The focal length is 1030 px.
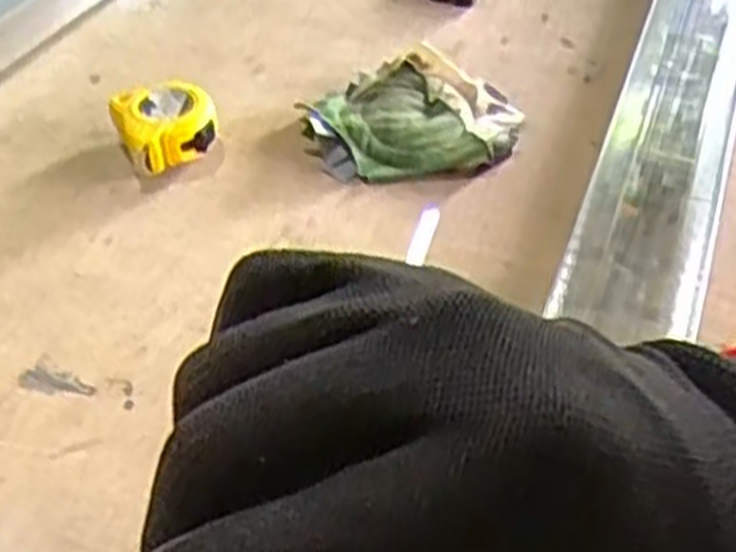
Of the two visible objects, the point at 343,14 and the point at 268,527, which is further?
the point at 343,14

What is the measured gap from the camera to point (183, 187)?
857 mm

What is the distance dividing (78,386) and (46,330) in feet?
0.189

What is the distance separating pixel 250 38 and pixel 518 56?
0.872 ft

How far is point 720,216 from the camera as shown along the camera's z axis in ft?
2.675

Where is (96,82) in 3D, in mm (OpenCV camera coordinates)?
(-252, -180, 964)

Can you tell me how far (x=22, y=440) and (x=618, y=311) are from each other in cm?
39.9

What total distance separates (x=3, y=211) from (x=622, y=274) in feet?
1.594

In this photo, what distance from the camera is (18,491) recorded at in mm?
635

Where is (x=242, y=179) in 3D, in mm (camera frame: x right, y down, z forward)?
(-106, -81, 869)

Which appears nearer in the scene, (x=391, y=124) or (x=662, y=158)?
(x=662, y=158)

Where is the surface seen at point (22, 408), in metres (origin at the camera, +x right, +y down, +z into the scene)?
(-0.227, 0.087, 0.683)

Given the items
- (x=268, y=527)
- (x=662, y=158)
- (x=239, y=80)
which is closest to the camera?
(x=268, y=527)

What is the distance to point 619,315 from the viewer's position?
686 millimetres

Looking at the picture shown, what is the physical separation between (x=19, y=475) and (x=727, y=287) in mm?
521

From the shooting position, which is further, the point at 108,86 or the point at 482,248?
the point at 108,86

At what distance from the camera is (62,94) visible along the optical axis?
94.5 centimetres

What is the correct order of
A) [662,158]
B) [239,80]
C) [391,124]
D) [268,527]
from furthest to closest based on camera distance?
1. [239,80]
2. [391,124]
3. [662,158]
4. [268,527]

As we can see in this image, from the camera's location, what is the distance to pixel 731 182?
0.874 metres

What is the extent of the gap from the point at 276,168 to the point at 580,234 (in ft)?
0.938

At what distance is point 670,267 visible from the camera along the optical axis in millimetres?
714

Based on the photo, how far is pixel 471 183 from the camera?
86.6 centimetres

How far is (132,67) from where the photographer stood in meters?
0.977
